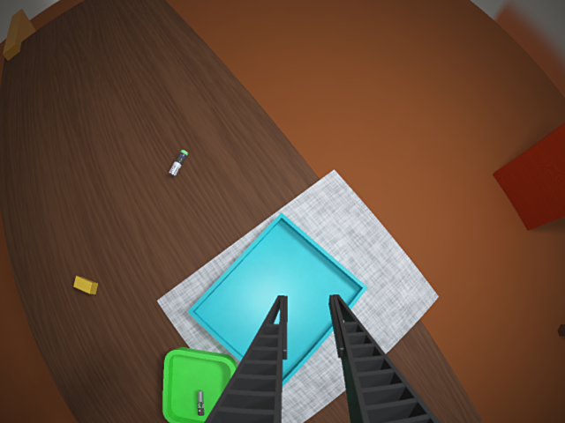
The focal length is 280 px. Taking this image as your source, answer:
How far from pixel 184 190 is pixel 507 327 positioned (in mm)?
1997

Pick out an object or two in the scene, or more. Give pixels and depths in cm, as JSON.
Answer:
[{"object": "battery", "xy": [200, 402], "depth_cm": 34.9}, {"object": "tray", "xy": [269, 277], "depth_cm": 42.8}, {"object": "block", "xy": [86, 285], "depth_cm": 38.1}]

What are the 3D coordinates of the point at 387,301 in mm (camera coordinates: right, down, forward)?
(177, 151, 429)

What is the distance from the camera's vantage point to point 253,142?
504 mm

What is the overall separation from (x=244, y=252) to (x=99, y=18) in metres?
0.911

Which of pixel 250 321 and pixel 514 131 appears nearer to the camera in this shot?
pixel 250 321

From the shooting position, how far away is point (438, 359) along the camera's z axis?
0.401 metres

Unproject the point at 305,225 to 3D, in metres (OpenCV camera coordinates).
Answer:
(0.037, 0.023, 0.461)

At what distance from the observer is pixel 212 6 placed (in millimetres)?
1975

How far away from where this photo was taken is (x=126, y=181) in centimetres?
46.4

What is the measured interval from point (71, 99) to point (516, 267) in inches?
94.86

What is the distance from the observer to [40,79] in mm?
541

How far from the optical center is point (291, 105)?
1.650 m

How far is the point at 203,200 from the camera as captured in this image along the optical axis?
1.520 ft

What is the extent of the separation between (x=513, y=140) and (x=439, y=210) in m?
1.221

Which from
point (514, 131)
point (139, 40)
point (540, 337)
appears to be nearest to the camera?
point (139, 40)

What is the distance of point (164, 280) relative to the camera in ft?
1.370

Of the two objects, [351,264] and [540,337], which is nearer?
[351,264]
